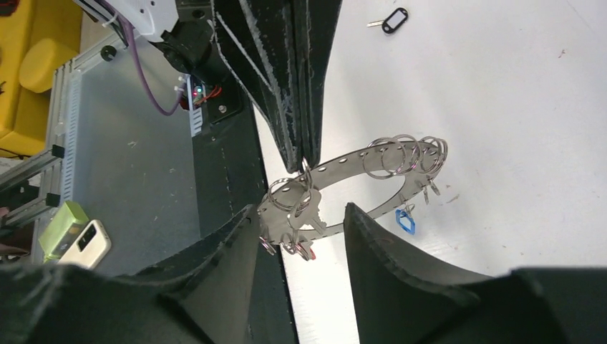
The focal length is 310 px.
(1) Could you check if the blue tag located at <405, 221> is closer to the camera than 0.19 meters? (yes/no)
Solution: No.
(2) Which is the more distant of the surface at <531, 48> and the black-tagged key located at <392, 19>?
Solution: The black-tagged key located at <392, 19>.
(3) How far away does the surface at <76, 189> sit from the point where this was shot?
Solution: 0.666 meters.
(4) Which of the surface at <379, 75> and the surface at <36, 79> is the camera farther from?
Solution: The surface at <36, 79>.
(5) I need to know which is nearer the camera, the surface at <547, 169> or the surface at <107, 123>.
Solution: The surface at <547, 169>.
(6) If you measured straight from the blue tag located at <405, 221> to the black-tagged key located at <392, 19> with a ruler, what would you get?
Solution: 0.301 meters.
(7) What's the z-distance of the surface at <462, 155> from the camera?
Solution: 0.374 meters.
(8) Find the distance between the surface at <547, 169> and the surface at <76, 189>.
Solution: 0.832 meters.
